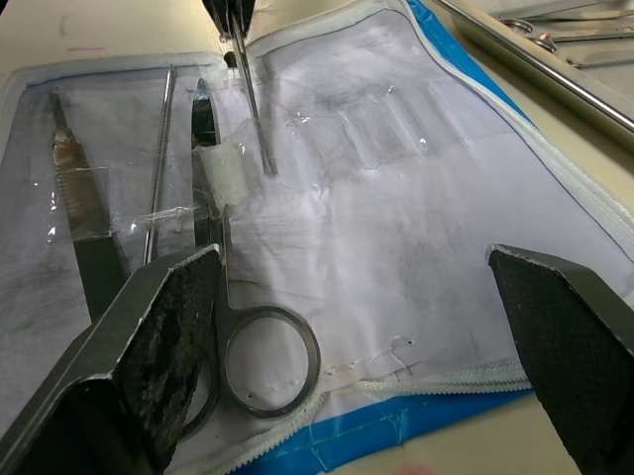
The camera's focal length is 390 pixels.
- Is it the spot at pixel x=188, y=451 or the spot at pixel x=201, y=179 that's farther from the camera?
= spot at pixel x=201, y=179
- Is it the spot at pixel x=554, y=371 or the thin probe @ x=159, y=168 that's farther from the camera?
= thin probe @ x=159, y=168
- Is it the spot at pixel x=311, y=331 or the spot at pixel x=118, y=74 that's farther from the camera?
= spot at pixel x=118, y=74
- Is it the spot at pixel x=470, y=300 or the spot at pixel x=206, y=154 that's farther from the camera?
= spot at pixel x=206, y=154
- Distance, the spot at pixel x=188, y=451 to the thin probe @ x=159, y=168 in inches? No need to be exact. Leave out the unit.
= 3
